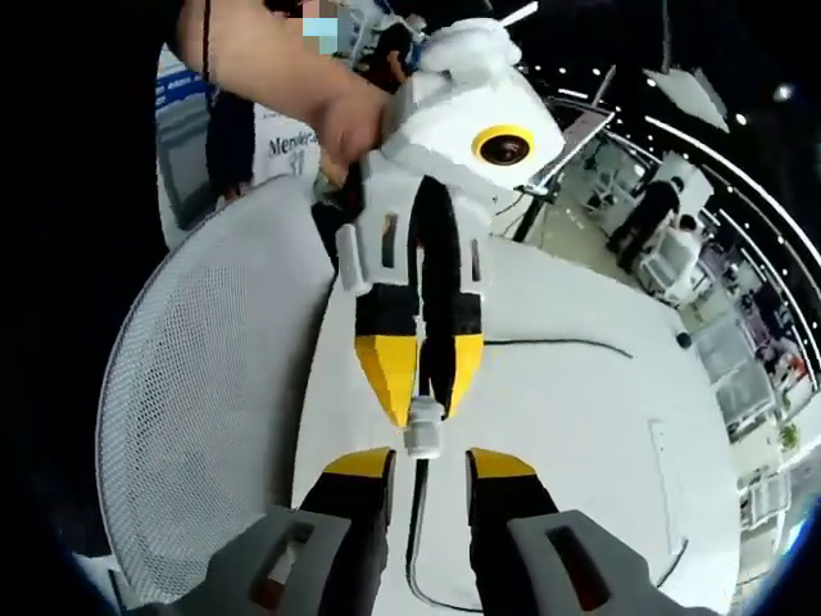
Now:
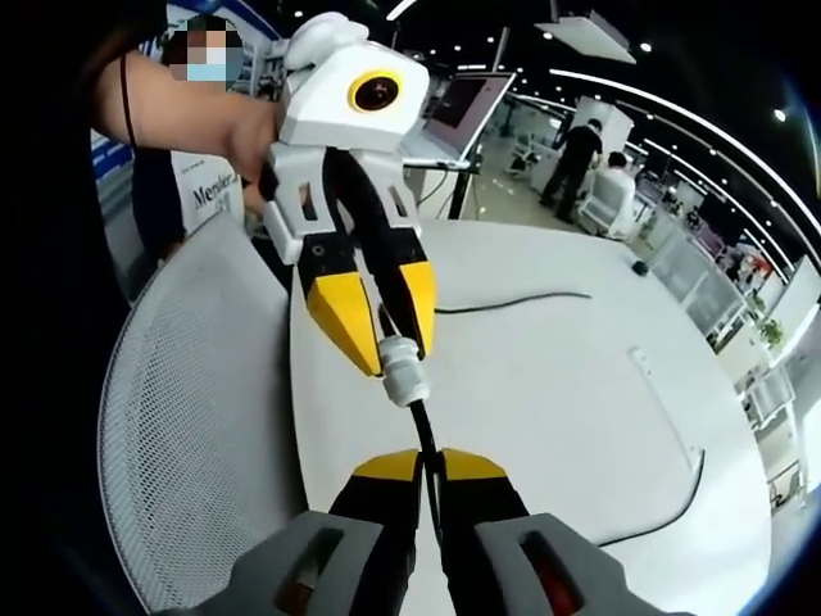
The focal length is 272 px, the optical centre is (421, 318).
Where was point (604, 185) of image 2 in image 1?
[671, 245]
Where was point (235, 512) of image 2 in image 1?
[219, 465]
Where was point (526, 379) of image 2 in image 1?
[544, 423]
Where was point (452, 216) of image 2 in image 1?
[517, 237]
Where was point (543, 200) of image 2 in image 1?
[609, 244]
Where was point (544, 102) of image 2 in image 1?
[633, 146]
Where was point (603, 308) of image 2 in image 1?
[639, 371]
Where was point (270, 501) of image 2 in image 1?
[257, 464]
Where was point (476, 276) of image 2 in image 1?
[527, 305]
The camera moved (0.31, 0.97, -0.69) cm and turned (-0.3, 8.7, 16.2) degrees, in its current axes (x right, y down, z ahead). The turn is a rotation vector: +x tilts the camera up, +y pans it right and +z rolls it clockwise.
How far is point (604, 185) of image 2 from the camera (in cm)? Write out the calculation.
Match in image 1: (671, 245)
Lens distortion: too large to triangulate
Estimated depth ≈ 195.9 cm
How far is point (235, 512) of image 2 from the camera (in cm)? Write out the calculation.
Match in image 1: (219, 465)
Lens distortion: too large to triangulate
Estimated depth ≈ 14.6 cm
